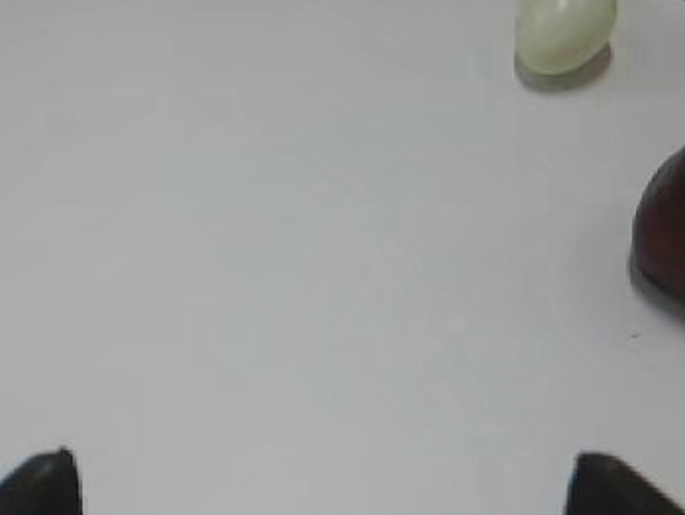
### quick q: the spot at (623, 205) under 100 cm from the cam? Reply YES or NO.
YES

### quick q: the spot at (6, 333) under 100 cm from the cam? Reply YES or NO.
YES

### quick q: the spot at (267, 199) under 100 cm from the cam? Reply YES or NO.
YES

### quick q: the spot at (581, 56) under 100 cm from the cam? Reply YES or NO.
YES

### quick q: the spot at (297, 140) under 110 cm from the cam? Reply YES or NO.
YES

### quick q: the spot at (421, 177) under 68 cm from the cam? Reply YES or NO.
YES

